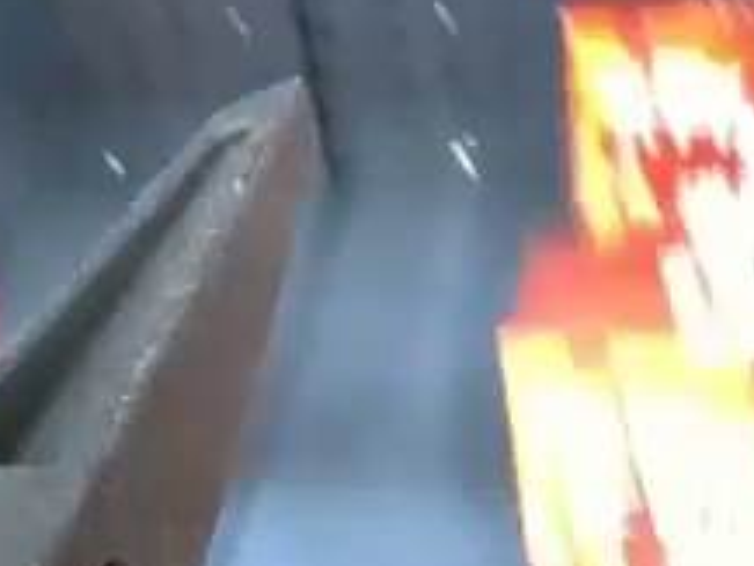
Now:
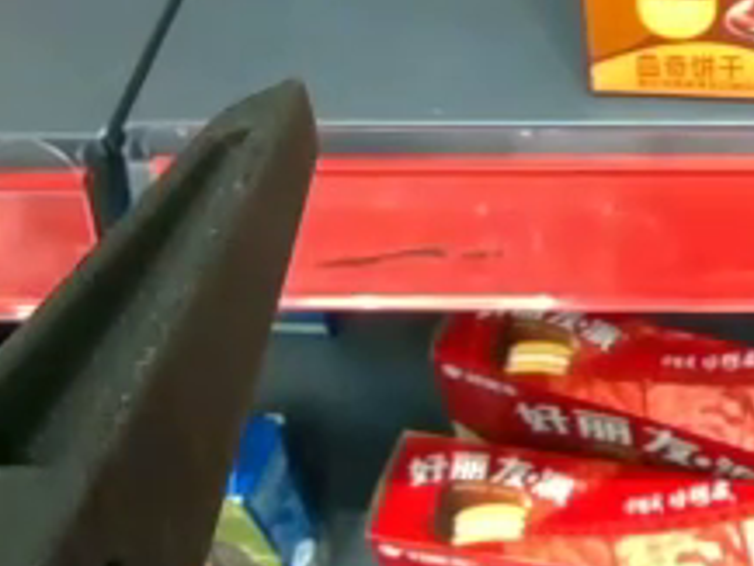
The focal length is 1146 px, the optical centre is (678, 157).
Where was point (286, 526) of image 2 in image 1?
out of view
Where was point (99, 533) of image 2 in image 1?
on the gripper
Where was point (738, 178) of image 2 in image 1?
out of view
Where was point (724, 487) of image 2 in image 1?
out of view
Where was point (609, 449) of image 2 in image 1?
out of view
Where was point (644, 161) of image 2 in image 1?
out of view
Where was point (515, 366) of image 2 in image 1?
out of view
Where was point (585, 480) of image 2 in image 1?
out of view
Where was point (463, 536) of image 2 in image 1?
out of view
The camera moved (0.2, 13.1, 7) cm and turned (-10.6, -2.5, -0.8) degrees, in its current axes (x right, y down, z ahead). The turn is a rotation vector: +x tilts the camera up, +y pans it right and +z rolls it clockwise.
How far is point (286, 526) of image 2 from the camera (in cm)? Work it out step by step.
Match in image 1: out of view, so can't triangulate
Depth by eye ≈ 57.8 cm
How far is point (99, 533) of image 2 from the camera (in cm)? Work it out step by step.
Match in image 1: it moves with the camera, so can't triangulate
Depth by eye ≈ 7.4 cm
